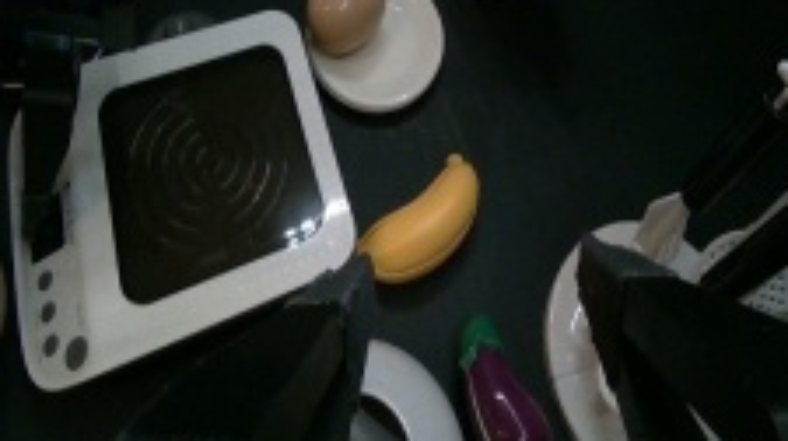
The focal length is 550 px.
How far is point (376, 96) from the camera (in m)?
0.416
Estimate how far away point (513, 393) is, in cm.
32.2
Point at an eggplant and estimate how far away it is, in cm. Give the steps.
Pixel: (516, 435)
Opposite edges: (469, 415), (523, 388)
Span in the image = sqrt((523 - 469)^2 + (415 - 388)^2) = 60 px
Actual span ≈ 3.3 cm
Depth = focal length * actual span / span in the image = 550 * 3.3 / 60 = 30.2 cm
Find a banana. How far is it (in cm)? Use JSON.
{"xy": [408, 243], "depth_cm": 36.1}
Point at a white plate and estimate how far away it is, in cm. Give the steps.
Pixel: (404, 57)
Opposite edges: (335, 92), (429, 3)
Span in the image = sqrt((429 - 335)^2 + (92 - 3)^2) = 129 px
Actual span ≈ 10.1 cm
Depth = focal length * actual span / span in the image = 550 * 10.1 / 129 = 43.1 cm
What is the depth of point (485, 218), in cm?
40.3
